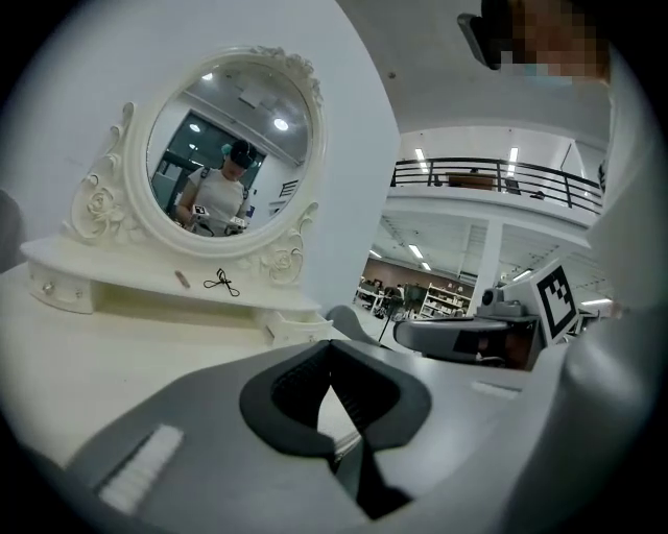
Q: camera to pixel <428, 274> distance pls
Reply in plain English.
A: From where the picture was taken, pixel <428, 274> is about 4.67 meters away.
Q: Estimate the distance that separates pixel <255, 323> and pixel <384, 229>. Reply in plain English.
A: The real-world distance between pixel <255, 323> and pixel <384, 229> is approximately 4.05 meters.
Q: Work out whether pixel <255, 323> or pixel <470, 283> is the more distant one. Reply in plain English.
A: Looking at pixel <255, 323> and pixel <470, 283>, the one further back is pixel <470, 283>.
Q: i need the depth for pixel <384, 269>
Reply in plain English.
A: Pixel <384, 269> is at a depth of 5.00 meters.
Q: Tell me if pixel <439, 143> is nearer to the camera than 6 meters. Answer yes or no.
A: Yes.
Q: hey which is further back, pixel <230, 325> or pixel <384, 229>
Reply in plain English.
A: Of the pair pixel <230, 325> and pixel <384, 229>, the one farther out is pixel <384, 229>.
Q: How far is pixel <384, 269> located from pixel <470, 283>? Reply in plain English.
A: Taking depth into account, pixel <384, 269> and pixel <470, 283> are 2.87 meters apart.
